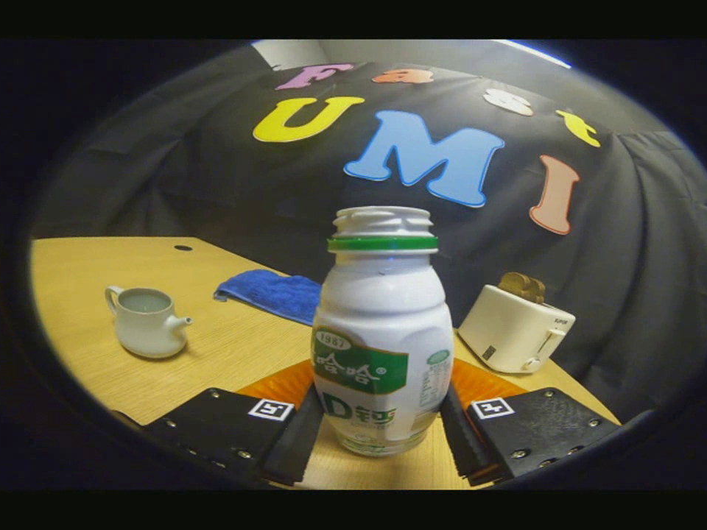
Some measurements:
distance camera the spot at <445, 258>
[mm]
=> Maybe 499 millimetres.
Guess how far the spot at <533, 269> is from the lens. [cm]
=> Looks like 45.2 centimetres.
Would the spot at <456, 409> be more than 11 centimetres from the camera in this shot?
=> No.
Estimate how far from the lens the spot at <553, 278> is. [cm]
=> Approximately 43.6 centimetres.
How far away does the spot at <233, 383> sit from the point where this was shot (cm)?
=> Approximately 15.2 centimetres.
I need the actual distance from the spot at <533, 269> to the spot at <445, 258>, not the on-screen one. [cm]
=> Just about 27.6 centimetres.
